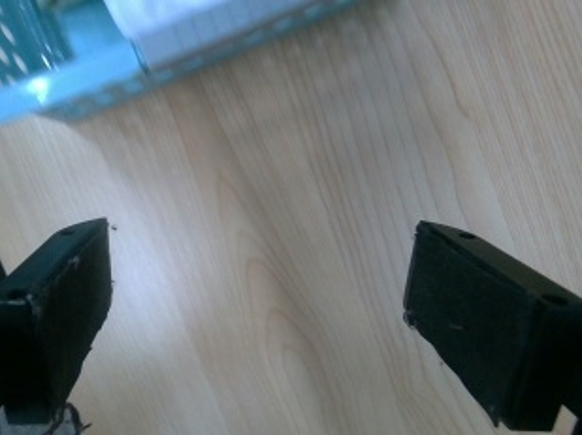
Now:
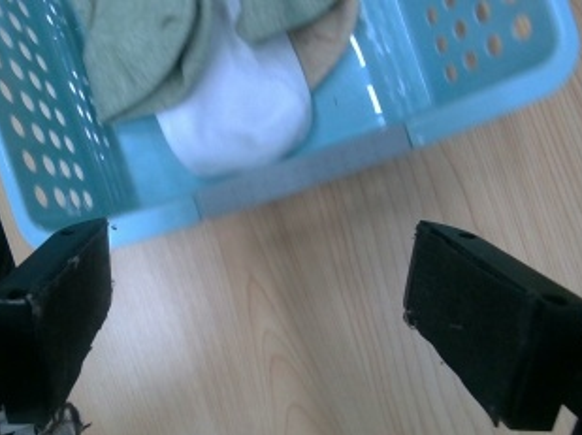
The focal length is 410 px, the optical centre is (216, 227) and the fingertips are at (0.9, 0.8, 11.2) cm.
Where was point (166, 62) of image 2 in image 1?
out of view
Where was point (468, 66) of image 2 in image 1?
out of view
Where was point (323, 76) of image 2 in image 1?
out of view
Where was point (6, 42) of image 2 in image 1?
out of view
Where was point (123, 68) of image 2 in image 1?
out of view
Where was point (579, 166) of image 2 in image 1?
[569, 30]
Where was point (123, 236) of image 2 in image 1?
[58, 95]
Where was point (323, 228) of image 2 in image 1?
[294, 117]
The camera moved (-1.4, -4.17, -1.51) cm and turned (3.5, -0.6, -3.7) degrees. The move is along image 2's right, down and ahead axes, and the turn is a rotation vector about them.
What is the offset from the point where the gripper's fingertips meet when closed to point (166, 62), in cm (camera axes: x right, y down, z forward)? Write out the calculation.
Match in image 1: out of view, so can't triangulate
Depth by eye ~ 18.3 cm
Right of the camera = (x - centre x) * depth / focal length = (166 - 216) * 18.3 / 410 = -2.2 cm
Down from the camera = (y - centre y) * depth / focal length = (62 - 227) * 18.3 / 410 = -7.4 cm
Offset = (right, down, depth) - fingertips = (-2.2, -7.4, 18.3) - (0.9, 0.8, 11.2) = (-3.1, -8.2, 7.1) cm
Would closing now pinch that exact spot? no
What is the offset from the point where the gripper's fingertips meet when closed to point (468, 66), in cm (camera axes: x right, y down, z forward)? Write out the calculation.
Match in image 1: out of view, so can't triangulate
Depth by eye ~ 18.6 cm
Right of the camera = (x - centre x) * depth / focal length = (468 - 216) * 18.6 / 410 = 11.4 cm
Down from the camera = (y - centre y) * depth / focal length = (66 - 227) * 18.6 / 410 = -7.3 cm
Offset = (right, down, depth) - fingertips = (11.4, -7.3, 18.6) - (0.9, 0.8, 11.2) = (10.5, -8.1, 7.4) cm
Would closing now pinch that exact spot? no
